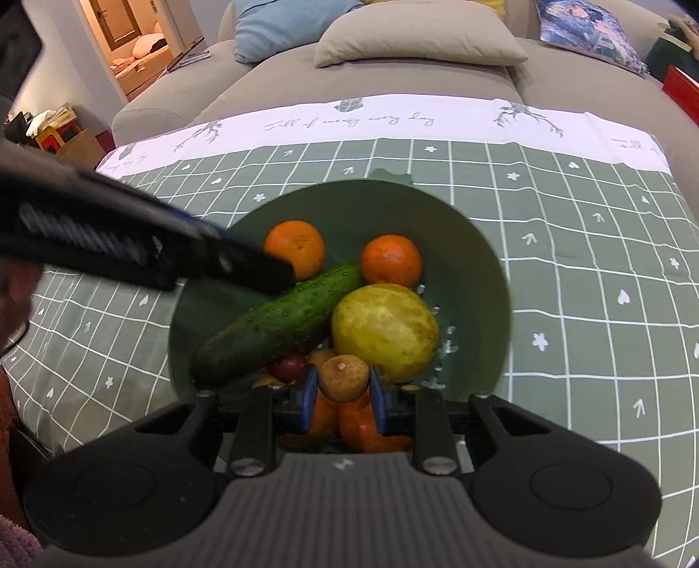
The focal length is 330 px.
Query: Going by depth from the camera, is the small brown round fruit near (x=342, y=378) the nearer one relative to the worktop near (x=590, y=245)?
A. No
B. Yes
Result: B
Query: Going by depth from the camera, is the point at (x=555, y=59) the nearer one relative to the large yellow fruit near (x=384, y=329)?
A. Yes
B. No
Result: B
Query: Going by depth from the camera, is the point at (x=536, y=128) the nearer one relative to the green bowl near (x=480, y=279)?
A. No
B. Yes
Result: A
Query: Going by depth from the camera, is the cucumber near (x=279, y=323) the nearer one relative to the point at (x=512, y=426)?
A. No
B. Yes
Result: A
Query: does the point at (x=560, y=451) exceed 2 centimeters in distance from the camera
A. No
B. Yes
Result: B
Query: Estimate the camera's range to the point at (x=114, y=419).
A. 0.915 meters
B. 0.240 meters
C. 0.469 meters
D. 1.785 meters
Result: B
